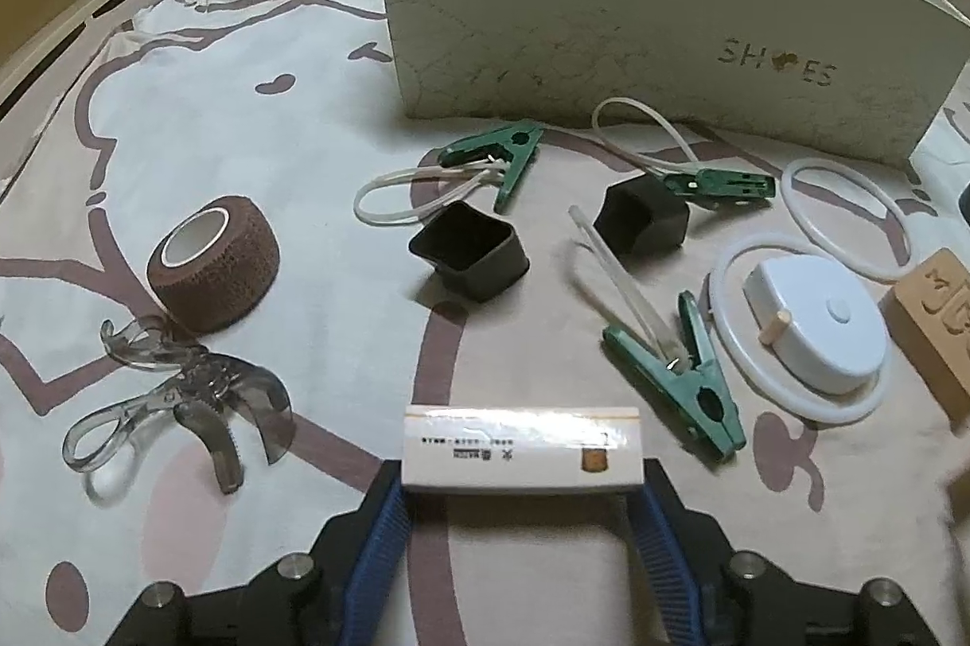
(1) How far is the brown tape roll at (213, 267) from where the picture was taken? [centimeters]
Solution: The brown tape roll at (213, 267) sits about 12.9 centimeters away.
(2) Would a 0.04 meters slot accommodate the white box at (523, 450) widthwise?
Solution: Yes
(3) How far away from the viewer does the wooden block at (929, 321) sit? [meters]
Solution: Roughly 0.141 meters from the viewpoint.
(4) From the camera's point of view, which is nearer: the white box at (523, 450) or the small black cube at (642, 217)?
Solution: The white box.
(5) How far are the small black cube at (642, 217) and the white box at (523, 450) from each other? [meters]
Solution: About 0.087 meters apart.
